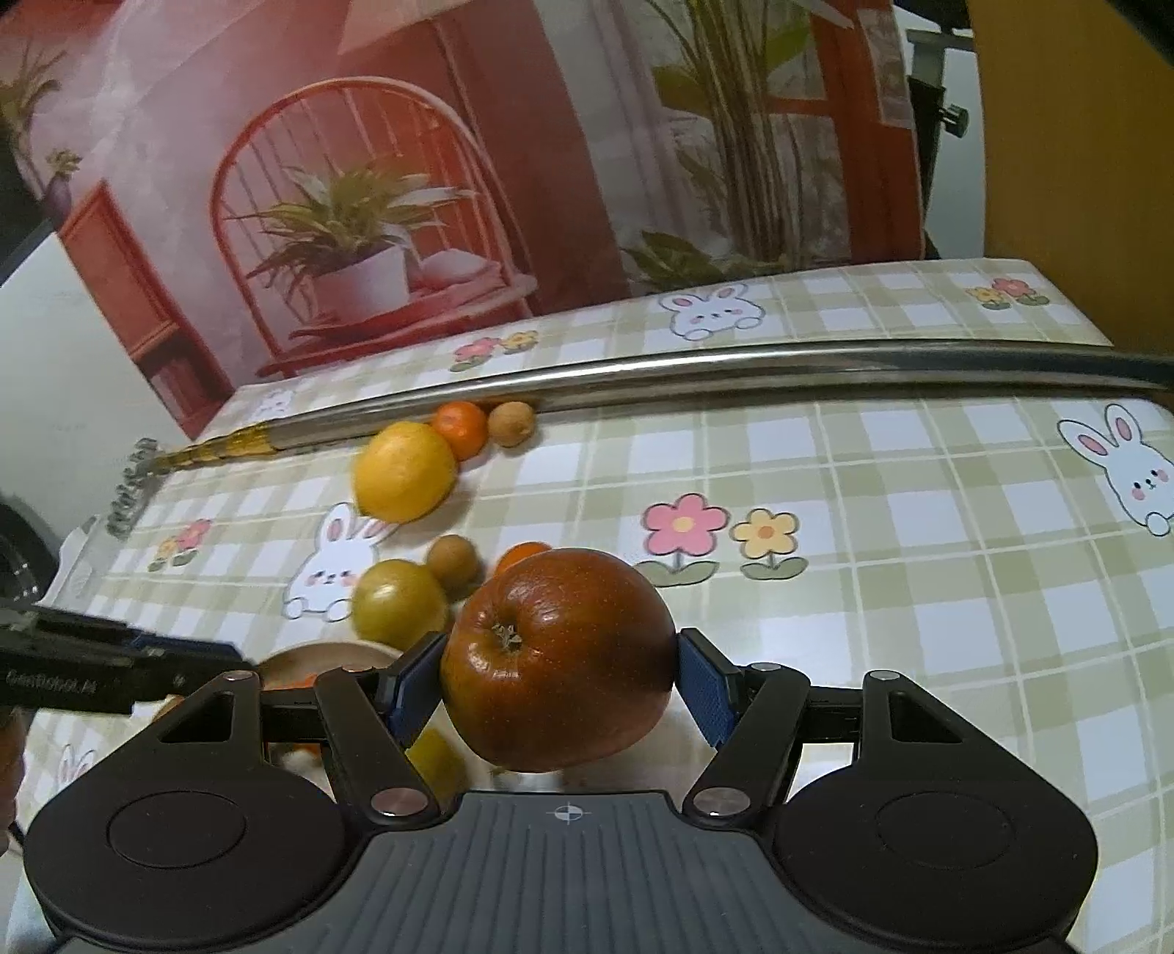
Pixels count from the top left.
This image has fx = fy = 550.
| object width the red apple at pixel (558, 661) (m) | 0.058 |
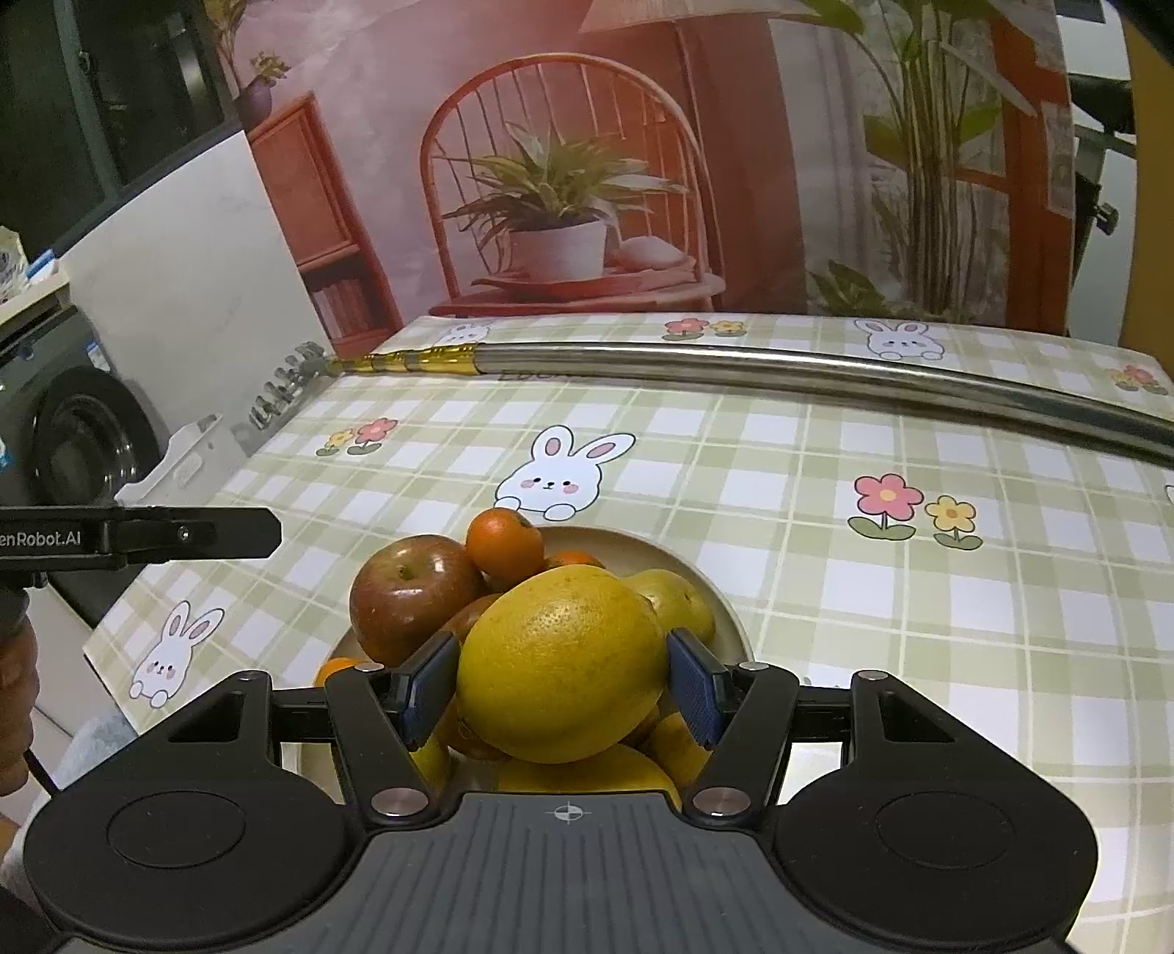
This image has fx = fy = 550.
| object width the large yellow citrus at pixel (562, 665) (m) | 0.054 |
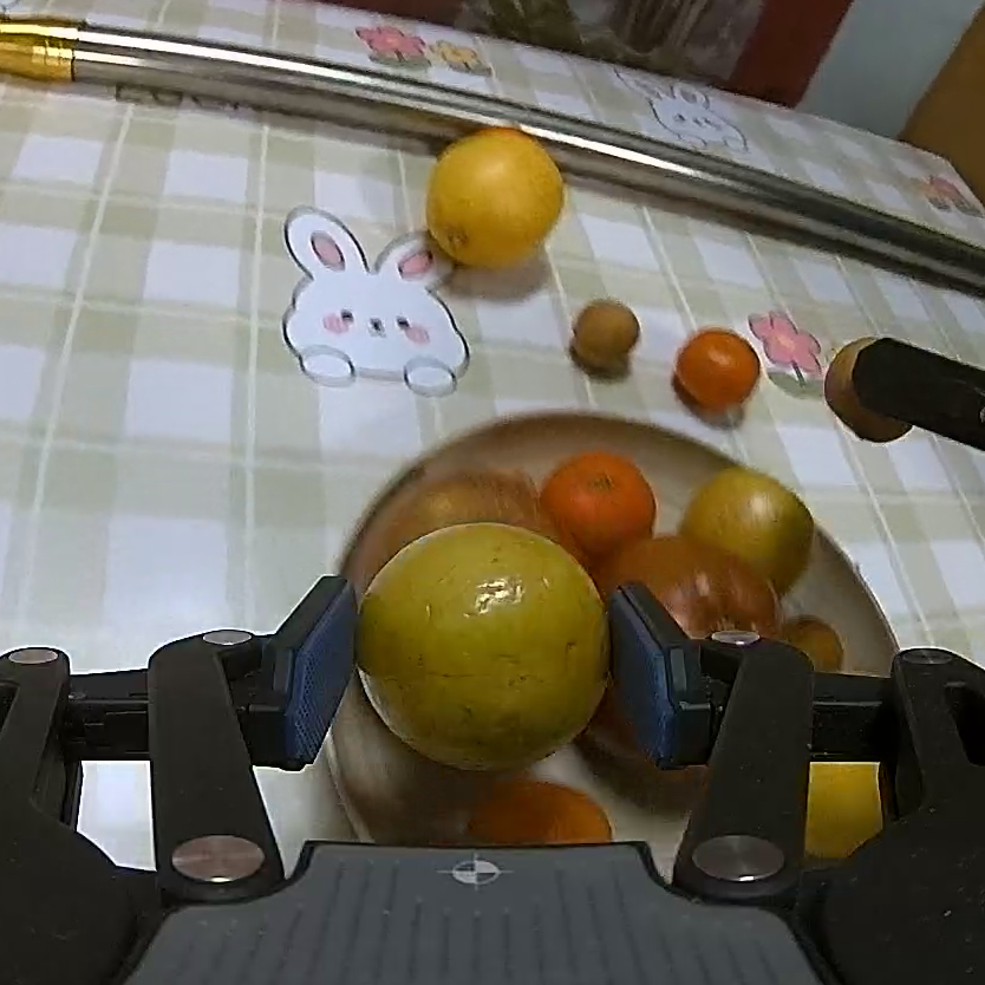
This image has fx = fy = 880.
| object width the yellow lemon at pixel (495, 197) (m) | 0.059 |
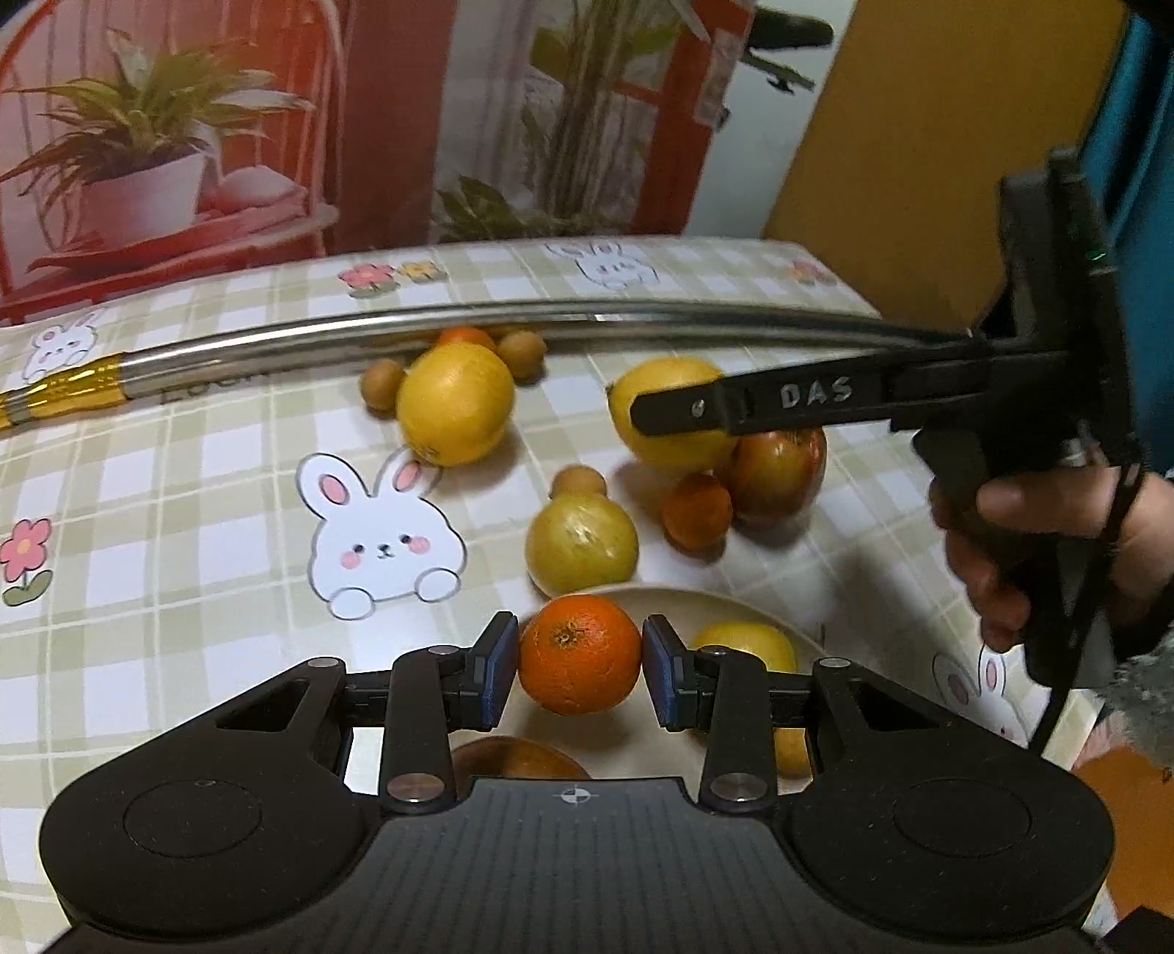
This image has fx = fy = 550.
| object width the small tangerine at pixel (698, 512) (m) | 0.037 |
